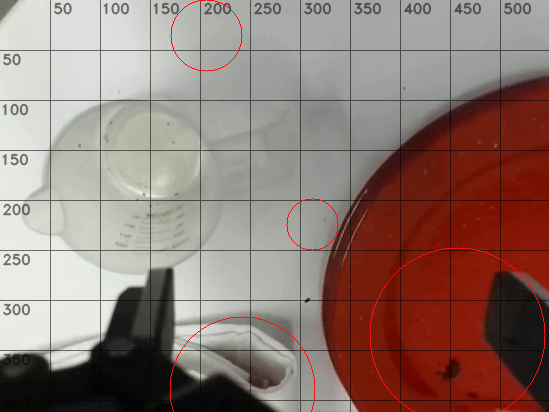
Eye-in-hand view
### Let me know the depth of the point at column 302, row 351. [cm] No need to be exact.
The point at column 302, row 351 sits about 38 centimetres away.

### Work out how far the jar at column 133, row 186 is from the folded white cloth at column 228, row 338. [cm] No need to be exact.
The distance is about 11 centimetres.

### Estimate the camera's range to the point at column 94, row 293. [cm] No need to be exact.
36 centimetres.

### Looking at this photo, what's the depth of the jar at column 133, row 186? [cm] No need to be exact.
That's 34 centimetres.

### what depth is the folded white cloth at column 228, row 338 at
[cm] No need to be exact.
36 centimetres, roughly.

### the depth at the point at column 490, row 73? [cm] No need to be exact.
34 centimetres from the camera.

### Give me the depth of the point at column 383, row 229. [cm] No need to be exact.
The point at column 383, row 229 sits about 33 centimetres away.

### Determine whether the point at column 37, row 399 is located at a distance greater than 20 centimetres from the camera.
Nope

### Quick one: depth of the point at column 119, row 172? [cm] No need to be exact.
Roughly 34 centimetres from the viewpoint.

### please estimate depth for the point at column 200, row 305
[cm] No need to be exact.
That's 37 centimetres.

